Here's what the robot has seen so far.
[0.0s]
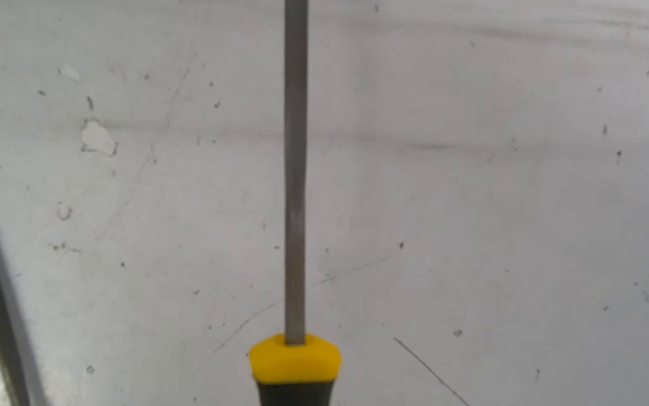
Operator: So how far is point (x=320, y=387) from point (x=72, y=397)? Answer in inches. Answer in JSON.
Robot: {"answer_in": 2.9}
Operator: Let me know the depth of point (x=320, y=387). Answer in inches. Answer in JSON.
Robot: {"answer_in": 3.0}
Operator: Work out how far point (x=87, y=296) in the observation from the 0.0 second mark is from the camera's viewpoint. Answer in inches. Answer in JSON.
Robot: {"answer_in": 4.5}
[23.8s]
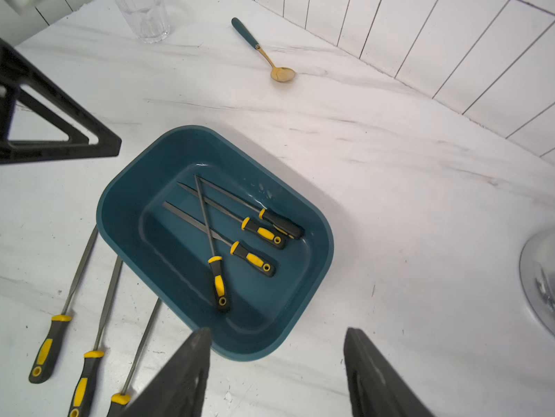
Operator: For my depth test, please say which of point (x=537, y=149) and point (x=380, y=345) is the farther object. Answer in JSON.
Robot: {"answer": "point (x=537, y=149)"}
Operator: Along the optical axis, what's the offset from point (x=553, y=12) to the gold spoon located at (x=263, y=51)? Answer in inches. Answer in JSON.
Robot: {"answer_in": 6.0}
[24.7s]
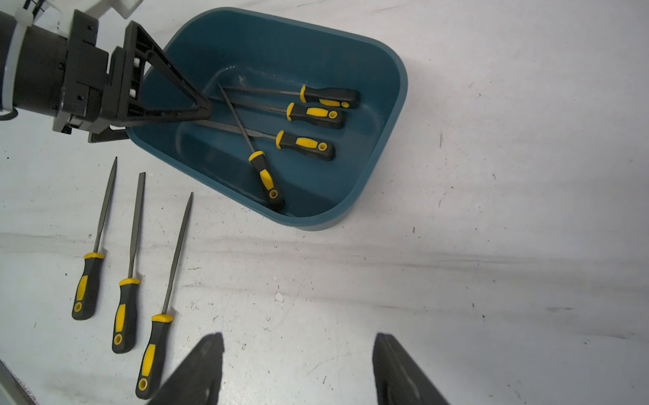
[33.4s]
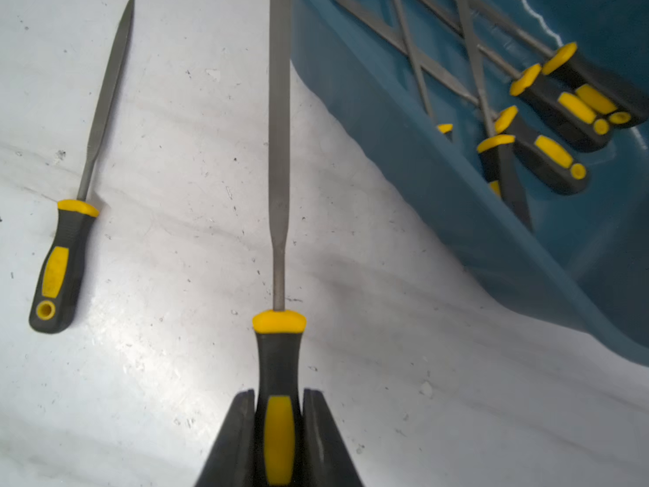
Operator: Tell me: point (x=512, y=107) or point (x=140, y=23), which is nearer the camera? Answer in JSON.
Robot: {"answer": "point (x=140, y=23)"}
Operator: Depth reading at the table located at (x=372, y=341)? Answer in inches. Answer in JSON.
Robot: {"answer_in": 6.7}
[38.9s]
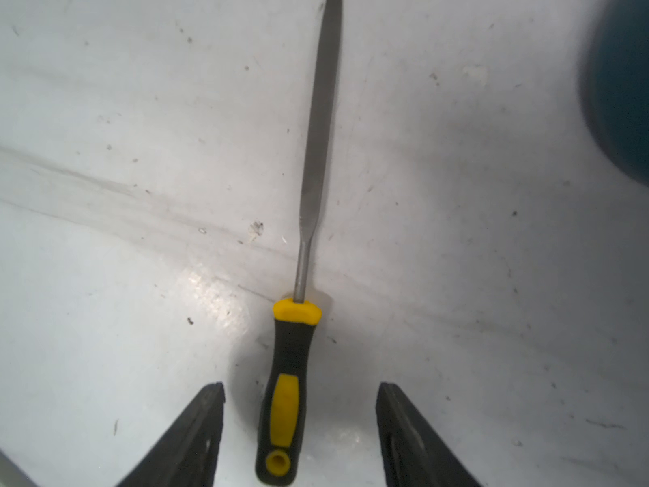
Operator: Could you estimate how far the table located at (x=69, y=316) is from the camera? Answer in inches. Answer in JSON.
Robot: {"answer_in": 3.9}
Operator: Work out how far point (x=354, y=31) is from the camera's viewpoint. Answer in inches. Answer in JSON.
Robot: {"answer_in": 3.8}
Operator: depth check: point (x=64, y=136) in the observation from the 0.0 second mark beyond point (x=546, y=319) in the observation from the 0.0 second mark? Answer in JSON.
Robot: {"answer": false}
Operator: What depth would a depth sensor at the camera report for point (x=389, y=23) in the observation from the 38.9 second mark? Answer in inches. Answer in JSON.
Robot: {"answer_in": 3.9}
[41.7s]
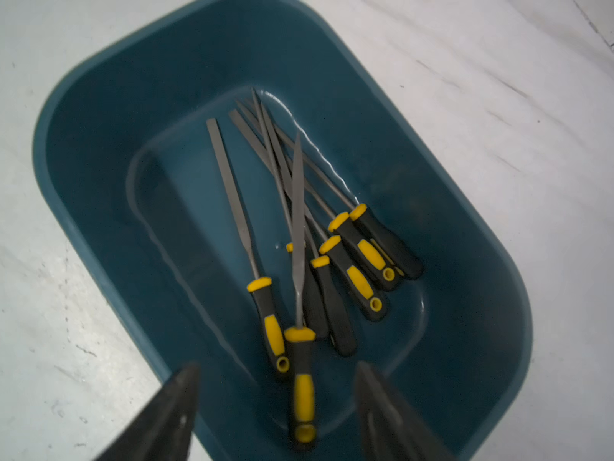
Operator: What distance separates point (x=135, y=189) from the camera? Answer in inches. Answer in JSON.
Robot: {"answer_in": 6.6}
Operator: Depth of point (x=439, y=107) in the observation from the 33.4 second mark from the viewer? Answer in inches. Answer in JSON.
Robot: {"answer_in": 7.4}
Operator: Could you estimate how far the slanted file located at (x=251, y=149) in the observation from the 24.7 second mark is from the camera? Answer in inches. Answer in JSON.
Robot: {"answer_in": 11.1}
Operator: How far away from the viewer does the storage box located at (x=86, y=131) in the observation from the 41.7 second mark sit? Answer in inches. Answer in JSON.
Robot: {"answer_in": 5.1}
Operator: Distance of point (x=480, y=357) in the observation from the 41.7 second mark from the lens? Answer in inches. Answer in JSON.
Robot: {"answer_in": 6.0}
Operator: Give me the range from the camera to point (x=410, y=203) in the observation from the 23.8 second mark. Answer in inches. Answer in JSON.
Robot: {"answer_in": 13.3}
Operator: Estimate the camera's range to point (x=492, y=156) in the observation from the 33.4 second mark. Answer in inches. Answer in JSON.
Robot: {"answer_in": 7.3}
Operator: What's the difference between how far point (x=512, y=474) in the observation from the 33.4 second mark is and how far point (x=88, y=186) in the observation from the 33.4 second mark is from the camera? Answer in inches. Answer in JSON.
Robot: {"answer_in": 1.8}
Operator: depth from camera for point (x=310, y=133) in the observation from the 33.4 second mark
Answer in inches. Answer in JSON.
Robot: {"answer_in": 6.7}
